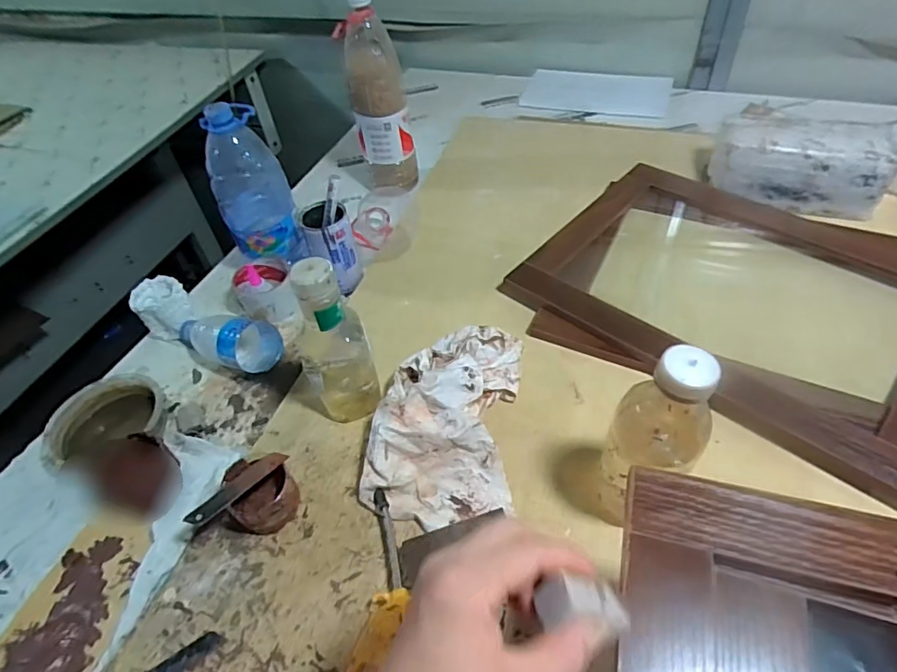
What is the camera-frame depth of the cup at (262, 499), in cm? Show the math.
Opposite edges: (222, 482), (296, 482)
True span across the view ≈ 7.2 cm
Span in pixels = 296 − 222 = 74 px
Focal length ≈ 530 px
Distance from the camera = focal length × true span ÷ span in pixels = 530 × 7.2 ÷ 74 = 51.6 cm
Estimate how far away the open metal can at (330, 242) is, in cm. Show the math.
Opposite edges: (317, 201), (349, 295)
True span across the view ≈ 13.7 cm
Span in pixels = √((349 − 317)² + (295 − 201)²) = 99 px
Distance from the camera = focal length × true span ÷ span in pixels = 530 × 13.7 ÷ 99 = 73.3 cm
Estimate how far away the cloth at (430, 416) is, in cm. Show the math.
Opposite edges: (443, 337), (441, 528)
True span across the view ≈ 20.2 cm
Span in pixels = √((443 − 441)² + (528 − 337)²) = 191 px
Distance from the camera = focal length × true span ÷ span in pixels = 530 × 20.2 ÷ 191 = 56.1 cm
